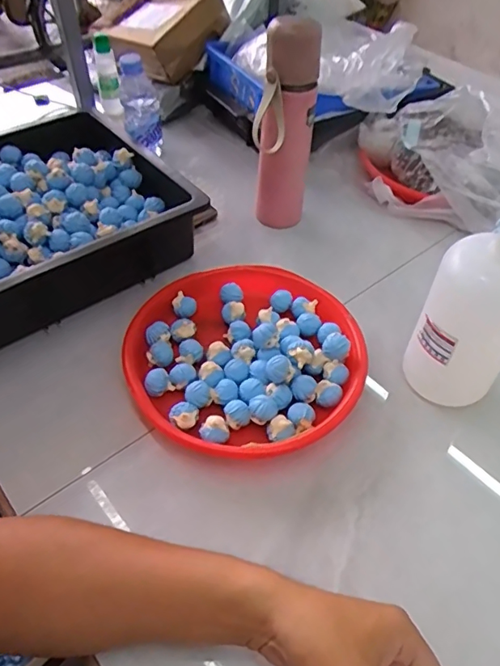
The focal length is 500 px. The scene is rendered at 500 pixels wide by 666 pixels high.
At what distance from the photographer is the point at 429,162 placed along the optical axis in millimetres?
719

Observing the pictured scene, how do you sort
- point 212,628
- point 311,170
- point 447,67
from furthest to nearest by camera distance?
1. point 447,67
2. point 311,170
3. point 212,628

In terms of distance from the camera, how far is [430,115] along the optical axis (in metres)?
0.767

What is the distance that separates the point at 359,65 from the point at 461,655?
27.84 inches

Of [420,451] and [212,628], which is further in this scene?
[420,451]

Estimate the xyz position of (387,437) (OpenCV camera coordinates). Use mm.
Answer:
(136, 104, 499)

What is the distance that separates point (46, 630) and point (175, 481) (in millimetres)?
153

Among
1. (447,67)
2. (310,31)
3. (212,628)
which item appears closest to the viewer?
(212,628)

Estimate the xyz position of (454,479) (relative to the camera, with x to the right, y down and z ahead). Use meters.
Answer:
(0.193, 0.139, 0.477)

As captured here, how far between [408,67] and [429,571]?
83.7cm

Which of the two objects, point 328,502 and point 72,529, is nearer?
point 72,529

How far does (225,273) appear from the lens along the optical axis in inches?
23.94

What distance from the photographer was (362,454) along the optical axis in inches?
19.00

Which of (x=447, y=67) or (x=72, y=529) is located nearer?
(x=72, y=529)

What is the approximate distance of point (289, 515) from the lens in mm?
445

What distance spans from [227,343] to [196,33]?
23.95 inches

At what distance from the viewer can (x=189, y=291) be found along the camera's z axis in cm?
60.5

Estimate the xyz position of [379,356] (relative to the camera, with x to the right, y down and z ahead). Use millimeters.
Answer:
(146, 26, 567)

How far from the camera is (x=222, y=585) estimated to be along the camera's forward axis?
34.5 cm

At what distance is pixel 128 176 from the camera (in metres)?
0.690

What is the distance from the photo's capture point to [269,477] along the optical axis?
0.457 metres

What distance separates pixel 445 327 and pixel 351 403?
0.377ft

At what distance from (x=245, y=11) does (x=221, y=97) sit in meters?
0.224
